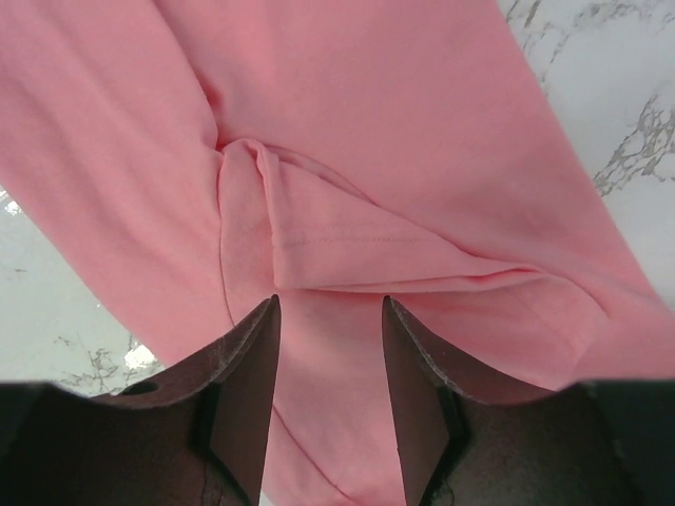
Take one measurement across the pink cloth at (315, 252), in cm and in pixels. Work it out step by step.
Real span ≈ 26.7 cm
Opposite edges: (62, 252), (629, 252)
Apparent span = 629 - 62 = 567 px
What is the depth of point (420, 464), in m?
0.088
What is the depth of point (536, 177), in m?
0.190
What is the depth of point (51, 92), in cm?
16.9
